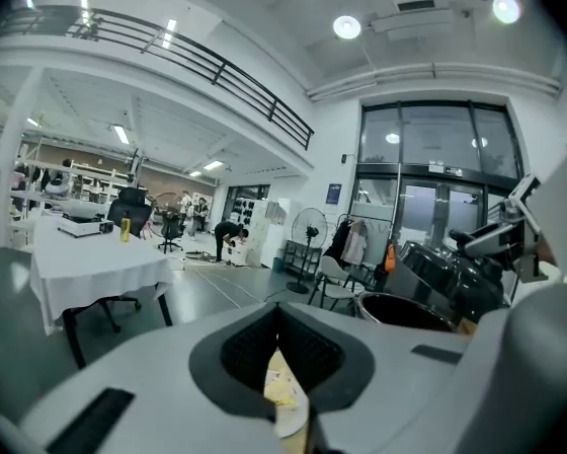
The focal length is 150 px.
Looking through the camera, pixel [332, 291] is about 65.8 in away.
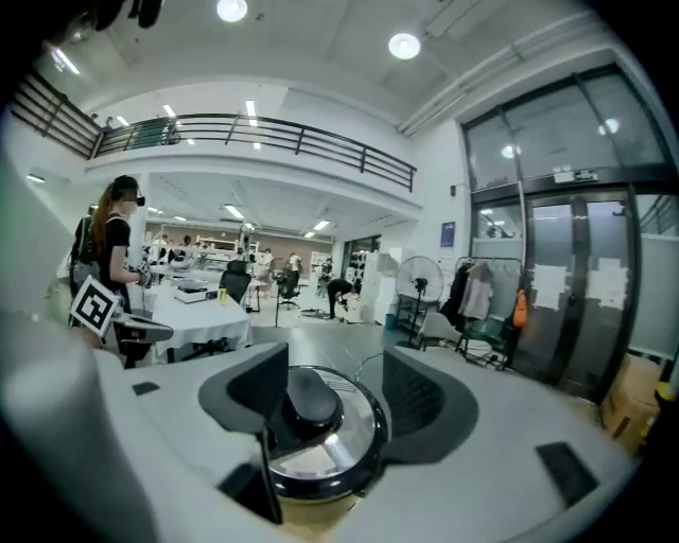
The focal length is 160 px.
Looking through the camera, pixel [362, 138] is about 112.7 in away.
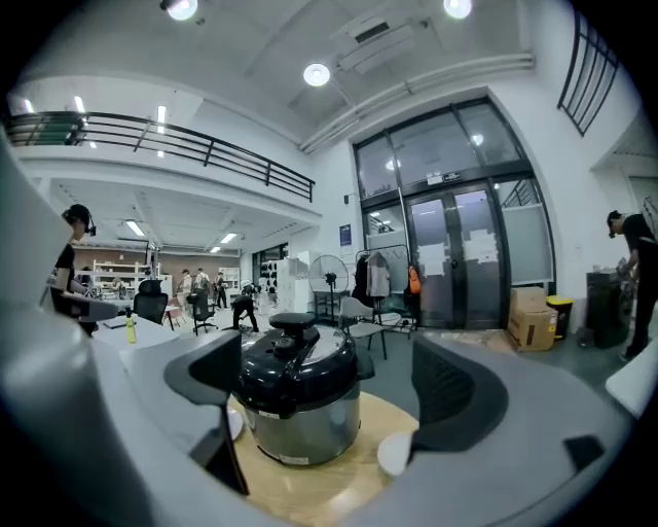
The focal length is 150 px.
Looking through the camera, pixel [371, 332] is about 62.9 in away.
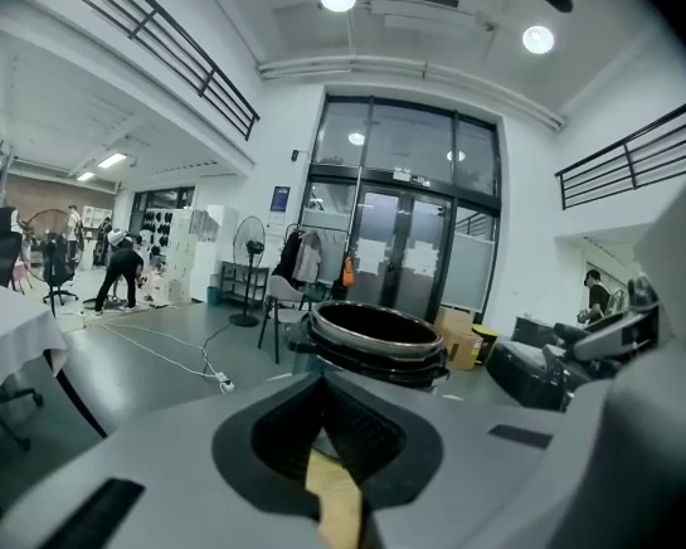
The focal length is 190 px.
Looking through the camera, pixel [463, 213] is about 120.7 in away.
